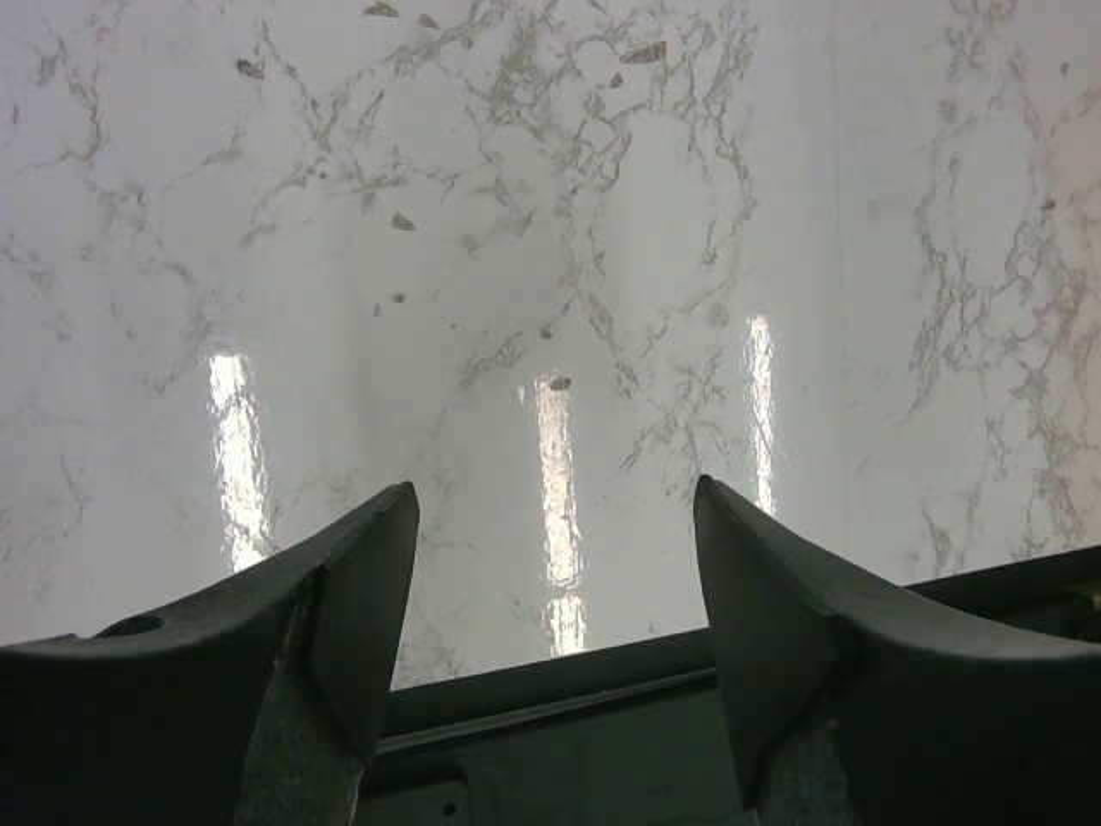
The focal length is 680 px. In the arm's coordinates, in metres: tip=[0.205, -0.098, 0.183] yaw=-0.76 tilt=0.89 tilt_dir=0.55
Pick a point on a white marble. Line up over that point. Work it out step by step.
White marble: at (547, 262)
Going straight down, the gripper lands at: (443, 445)
Error right in the image ≈ 0.050 m
Error up in the image ≈ 0.087 m
Image right, in the arm's axes = (cos(yaw), sin(yaw)) = (cos(-0.76), sin(-0.76)) = (0.725, -0.689)
Image up, in the arm's axes = (-sin(yaw), cos(yaw)) = (0.689, 0.725)
Move = error right × image right + error up × image up = 0.050 × (0.725, -0.689) + 0.087 × (0.689, 0.725) = (0.096, 0.029) m
Target = tip + move = (0.205, -0.098) + (0.096, 0.029) = (0.301, -0.069) m
Distance to move = √(0.096² + 0.029²) = 0.100 m
Lined up already (within 0.02 m)? 0.100 ≥ 0.02, so no
